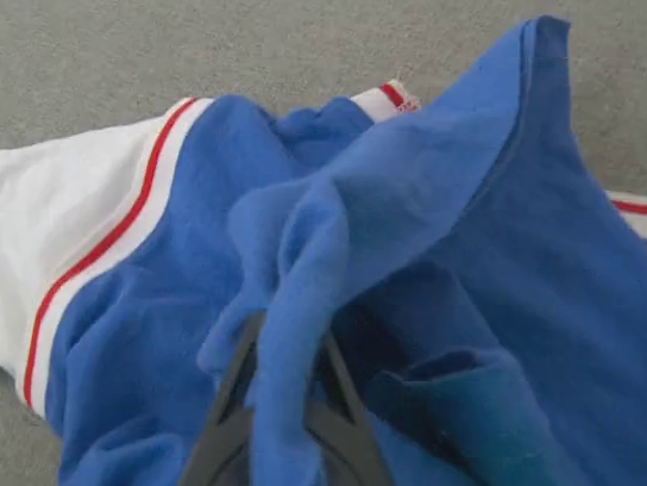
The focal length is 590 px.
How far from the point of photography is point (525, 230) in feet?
0.589

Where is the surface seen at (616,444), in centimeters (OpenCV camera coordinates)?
(7.6, 5.3, 15.7)

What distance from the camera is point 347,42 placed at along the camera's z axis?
0.299 metres

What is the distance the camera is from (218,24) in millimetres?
327

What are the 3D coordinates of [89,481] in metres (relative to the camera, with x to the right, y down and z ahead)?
(-0.068, 0.069, 0.166)

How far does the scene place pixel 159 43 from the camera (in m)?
0.326

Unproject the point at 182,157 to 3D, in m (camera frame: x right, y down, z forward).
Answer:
(-0.060, -0.036, 0.246)

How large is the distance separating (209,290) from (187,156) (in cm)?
6.5

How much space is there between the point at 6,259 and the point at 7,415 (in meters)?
0.067

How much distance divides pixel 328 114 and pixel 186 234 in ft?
0.253

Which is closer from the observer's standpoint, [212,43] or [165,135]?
[165,135]

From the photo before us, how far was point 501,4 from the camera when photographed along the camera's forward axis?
0.299 m

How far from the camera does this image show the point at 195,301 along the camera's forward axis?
0.680 ft

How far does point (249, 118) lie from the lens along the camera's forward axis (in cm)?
25.2

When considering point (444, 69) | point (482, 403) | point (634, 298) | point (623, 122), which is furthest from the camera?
point (444, 69)

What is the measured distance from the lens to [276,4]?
33.0 cm

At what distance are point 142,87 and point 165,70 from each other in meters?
0.016

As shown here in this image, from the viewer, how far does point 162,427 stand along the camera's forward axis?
187 millimetres

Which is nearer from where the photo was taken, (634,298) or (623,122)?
(634,298)

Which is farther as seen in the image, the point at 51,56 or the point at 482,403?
the point at 51,56

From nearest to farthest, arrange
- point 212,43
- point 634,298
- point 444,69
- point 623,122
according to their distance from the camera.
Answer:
point 634,298 < point 623,122 < point 444,69 < point 212,43

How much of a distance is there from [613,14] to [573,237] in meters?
0.159

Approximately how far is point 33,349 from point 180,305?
5.9 cm
